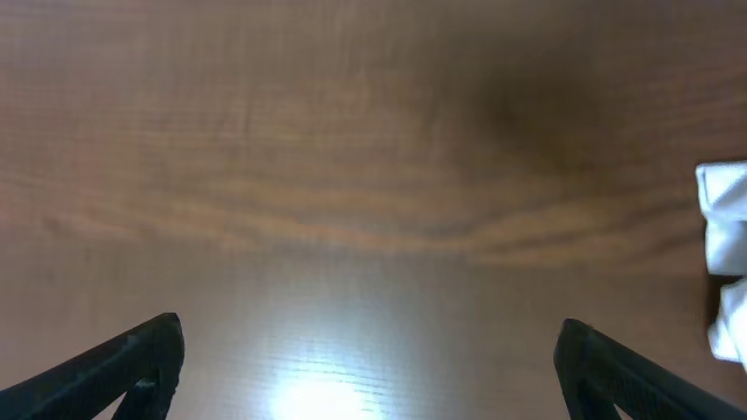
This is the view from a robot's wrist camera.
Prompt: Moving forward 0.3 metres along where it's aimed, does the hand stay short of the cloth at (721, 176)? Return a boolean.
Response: False

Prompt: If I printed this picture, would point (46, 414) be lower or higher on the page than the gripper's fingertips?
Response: Lower.

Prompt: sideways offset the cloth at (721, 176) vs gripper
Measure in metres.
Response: Right 0.211 metres.

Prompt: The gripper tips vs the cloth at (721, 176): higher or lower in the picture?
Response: Lower.

